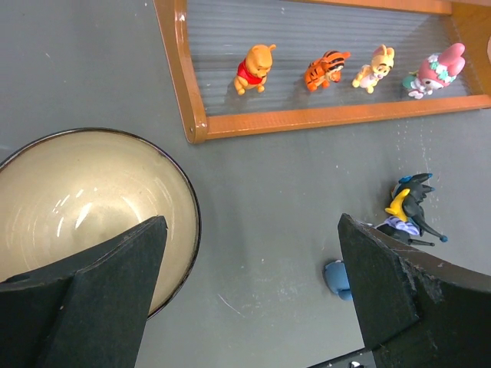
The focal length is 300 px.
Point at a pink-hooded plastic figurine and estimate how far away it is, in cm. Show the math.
Pixel: (439, 70)
Edge pixels: (429, 57), (444, 87)
Span in the image = sqrt((444 - 429)**2 + (87 - 57)**2) = 34 px
Actual span ~ 4.1 cm
Depth = focal length * actual span / span in the image = 300 * 4.1 / 34 = 36.2 cm
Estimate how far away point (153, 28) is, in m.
0.304
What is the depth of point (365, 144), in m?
0.371
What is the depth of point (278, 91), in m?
0.335
